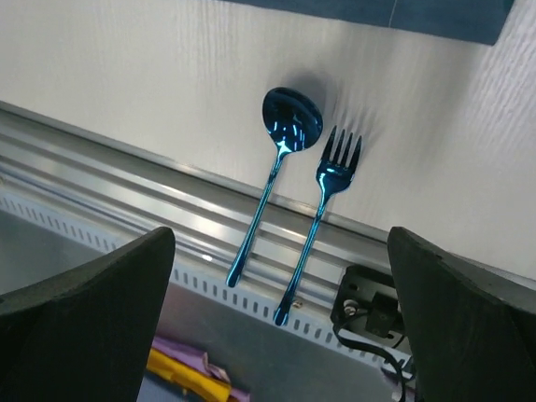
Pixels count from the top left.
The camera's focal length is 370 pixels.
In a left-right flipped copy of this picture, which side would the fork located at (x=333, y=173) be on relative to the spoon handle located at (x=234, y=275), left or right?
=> left
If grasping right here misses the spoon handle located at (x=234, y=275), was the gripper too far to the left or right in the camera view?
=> right
